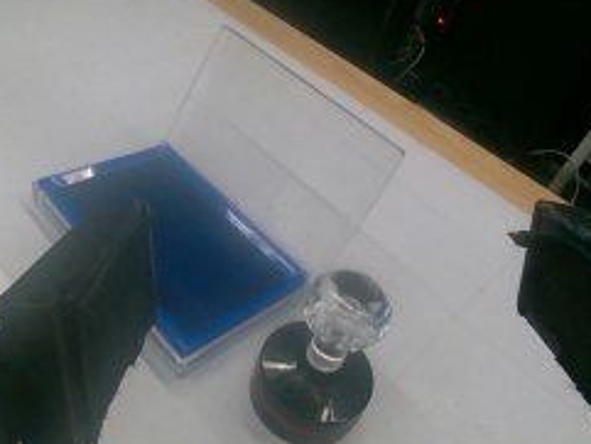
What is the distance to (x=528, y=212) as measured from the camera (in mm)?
456

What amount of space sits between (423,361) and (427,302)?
4.5 centimetres

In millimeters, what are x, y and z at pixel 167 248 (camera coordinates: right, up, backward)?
(-66, -14, -276)

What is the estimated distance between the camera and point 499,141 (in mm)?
1890

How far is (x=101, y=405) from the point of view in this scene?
7.4cm

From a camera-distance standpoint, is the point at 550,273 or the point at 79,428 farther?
the point at 550,273

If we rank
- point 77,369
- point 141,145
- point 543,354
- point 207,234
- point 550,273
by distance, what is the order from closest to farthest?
point 77,369 → point 550,273 → point 207,234 → point 543,354 → point 141,145

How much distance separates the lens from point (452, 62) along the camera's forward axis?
201.2 centimetres

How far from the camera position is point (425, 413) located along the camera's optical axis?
26.1cm

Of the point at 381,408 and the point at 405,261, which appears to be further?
the point at 405,261

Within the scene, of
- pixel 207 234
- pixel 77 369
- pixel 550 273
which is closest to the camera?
pixel 77 369

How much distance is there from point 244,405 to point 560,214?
184 mm

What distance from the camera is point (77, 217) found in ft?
0.904

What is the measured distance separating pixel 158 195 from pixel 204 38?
0.256 metres

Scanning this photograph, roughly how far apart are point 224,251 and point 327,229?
2.23 inches

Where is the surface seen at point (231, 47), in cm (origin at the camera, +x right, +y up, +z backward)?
(-3.7, 10.2, -31.1)

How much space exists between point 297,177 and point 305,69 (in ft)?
0.811

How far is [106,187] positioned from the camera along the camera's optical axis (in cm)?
29.8

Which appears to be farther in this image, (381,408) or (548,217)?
(381,408)

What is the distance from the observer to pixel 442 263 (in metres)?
0.349

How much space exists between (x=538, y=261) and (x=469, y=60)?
6.681 feet

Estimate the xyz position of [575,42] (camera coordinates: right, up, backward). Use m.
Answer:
(0.831, 0.533, -1.572)

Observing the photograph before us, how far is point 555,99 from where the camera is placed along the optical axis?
166.3 cm
